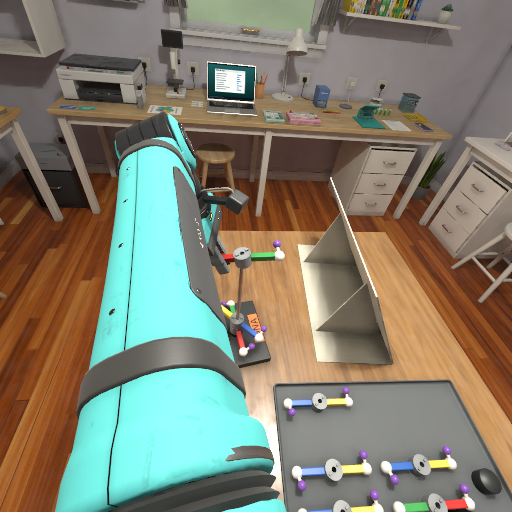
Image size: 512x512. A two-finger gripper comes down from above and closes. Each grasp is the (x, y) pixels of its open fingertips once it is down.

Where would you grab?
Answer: [[326, 454], [336, 490]]

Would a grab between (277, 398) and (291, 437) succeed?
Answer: No

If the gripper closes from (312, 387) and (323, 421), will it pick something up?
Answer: Yes

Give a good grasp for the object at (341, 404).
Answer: [[313, 391], [322, 417]]

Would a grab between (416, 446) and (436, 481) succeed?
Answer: Yes

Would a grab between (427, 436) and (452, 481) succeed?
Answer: No

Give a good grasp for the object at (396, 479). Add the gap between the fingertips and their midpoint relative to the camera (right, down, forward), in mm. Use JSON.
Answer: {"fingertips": [[408, 449], [424, 484]], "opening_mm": 54, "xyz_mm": [309, 405, 540]}

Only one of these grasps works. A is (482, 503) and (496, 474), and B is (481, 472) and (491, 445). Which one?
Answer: A

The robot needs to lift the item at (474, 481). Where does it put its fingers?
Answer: [[472, 463], [495, 503]]

